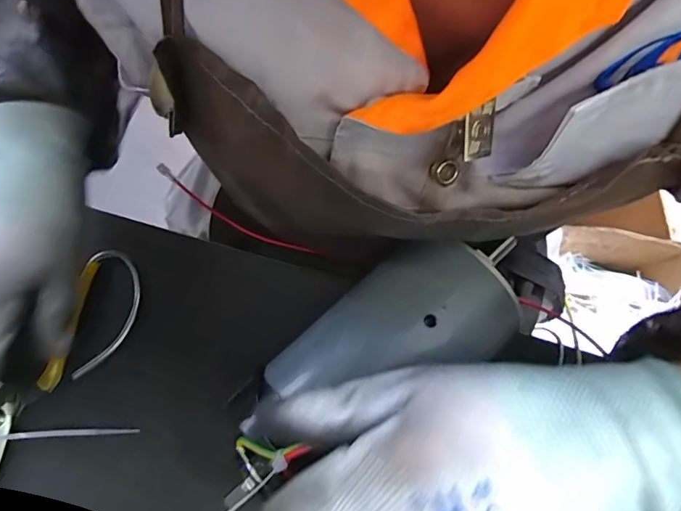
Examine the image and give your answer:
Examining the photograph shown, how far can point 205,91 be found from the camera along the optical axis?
0.177 meters

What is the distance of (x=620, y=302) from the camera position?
2.409 feet

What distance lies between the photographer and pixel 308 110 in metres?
0.175

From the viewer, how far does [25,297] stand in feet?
0.705

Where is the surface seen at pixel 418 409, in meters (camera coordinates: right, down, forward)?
(0.026, 0.053, 0.156)

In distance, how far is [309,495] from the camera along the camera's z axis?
0.151 metres

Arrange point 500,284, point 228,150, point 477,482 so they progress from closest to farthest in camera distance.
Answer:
1. point 477,482
2. point 228,150
3. point 500,284

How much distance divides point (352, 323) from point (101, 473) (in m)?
0.189

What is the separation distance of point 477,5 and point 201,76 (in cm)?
10.5

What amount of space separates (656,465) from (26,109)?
1.022 ft

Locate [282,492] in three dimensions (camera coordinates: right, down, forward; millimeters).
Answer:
(-22, 86, 158)

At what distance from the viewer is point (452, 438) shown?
0.144 metres

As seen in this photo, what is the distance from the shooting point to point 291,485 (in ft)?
0.516

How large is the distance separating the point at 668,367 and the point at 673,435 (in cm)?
2.7

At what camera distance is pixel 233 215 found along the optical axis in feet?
1.176

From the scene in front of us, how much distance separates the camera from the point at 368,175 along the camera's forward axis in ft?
0.621

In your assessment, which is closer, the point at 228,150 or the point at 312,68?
the point at 312,68

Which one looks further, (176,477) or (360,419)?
(176,477)

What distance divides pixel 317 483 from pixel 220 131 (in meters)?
0.146

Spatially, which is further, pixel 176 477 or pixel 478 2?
pixel 176 477

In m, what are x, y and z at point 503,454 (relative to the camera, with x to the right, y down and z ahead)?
(0.050, 0.062, 0.144)

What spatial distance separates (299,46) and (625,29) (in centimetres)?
10.2

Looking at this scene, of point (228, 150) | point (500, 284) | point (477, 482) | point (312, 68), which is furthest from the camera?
point (500, 284)
